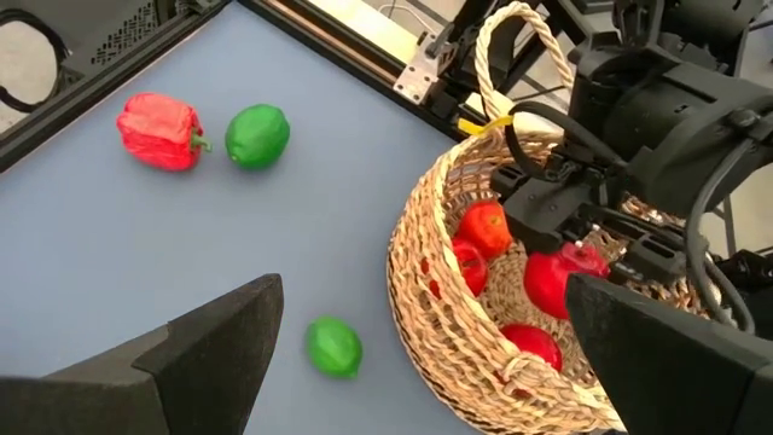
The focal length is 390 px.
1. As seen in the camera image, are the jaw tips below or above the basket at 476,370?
above
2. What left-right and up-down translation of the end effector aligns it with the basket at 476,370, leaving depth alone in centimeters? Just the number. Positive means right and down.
[6.4, 18.1]
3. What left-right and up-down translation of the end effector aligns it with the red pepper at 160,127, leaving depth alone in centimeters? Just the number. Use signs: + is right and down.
[-25.1, -0.9]
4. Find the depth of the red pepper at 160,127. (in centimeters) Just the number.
40.5
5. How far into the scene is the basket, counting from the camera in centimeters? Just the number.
33.7
